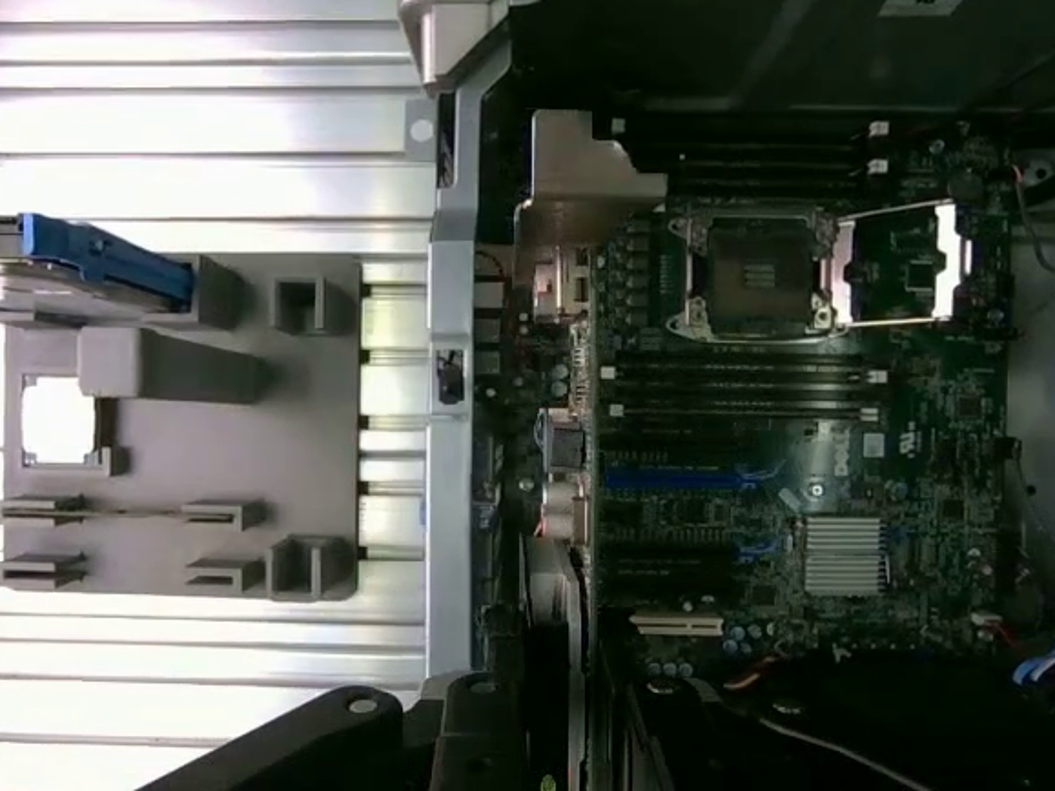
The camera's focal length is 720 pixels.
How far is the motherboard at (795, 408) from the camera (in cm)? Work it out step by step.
True span ≈ 25.4 cm
Edges: (792, 206), (800, 651)
Span in pixels = sqrt((800 - 792)^2 + (651 - 206)^2) = 445 px
Distance = focal length * true span / span in pixels = 720 * 25.4 / 445 = 41.1 cm
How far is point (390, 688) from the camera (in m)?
0.437
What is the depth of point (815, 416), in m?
0.407
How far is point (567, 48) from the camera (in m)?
0.336
